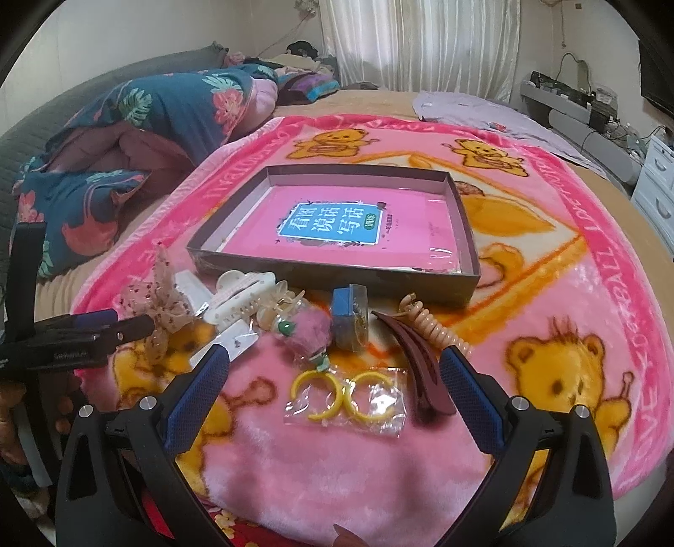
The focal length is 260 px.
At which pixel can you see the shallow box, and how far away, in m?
[464, 235], 0.257 m

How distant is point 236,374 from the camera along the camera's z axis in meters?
0.189

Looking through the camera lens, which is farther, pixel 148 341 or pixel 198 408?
pixel 148 341

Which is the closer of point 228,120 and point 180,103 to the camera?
point 180,103

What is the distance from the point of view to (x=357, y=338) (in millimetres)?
188

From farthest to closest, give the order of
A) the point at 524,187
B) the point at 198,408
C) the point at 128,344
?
1. the point at 524,187
2. the point at 128,344
3. the point at 198,408

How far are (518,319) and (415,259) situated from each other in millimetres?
128

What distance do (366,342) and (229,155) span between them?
58.3 centimetres

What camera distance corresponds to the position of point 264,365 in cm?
19.5

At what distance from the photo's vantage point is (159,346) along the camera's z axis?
0.631 ft

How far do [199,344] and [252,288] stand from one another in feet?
0.251

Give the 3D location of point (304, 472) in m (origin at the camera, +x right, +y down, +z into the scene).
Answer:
(-0.021, 0.137, 0.142)

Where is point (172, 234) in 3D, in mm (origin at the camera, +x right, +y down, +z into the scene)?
(-273, -71, 368)

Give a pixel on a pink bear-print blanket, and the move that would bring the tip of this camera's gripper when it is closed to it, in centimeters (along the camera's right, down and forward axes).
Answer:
(421, 462), offset (5.9, 9.2, 0.8)

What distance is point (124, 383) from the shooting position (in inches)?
7.36

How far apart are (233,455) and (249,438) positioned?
0.073ft

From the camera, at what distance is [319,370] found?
16.8cm

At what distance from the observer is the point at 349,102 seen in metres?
1.036

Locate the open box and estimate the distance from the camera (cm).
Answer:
(337, 278), 22.8 cm

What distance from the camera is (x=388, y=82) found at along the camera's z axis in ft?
6.785

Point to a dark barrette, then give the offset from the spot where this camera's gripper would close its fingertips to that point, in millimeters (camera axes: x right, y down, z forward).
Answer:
(417,365), offset (56, 26, 37)
